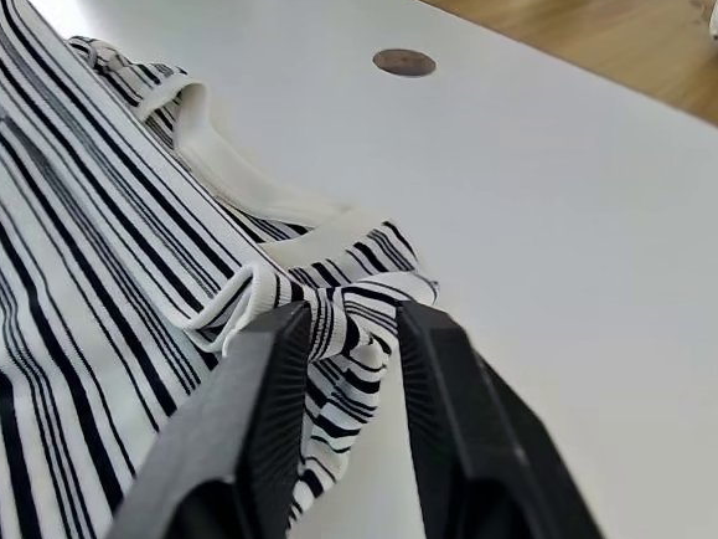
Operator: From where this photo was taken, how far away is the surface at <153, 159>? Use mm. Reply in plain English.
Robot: The estimated depth of the surface at <153, 159> from the camera is 172 mm.
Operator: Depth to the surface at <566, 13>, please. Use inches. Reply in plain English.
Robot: Measured from the camera, the surface at <566, 13> is 16.3 in away.
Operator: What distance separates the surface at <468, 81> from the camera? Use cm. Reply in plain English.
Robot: Along the camera's viewing axis, the surface at <468, 81> is 29.3 cm out.
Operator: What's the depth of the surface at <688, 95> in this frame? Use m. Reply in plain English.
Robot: The estimated depth of the surface at <688, 95> from the camera is 0.312 m.
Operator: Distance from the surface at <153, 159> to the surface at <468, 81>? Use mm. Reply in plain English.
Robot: The real-world distance between the surface at <468, 81> and the surface at <153, 159> is approximately 232 mm.
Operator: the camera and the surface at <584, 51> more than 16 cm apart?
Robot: Yes
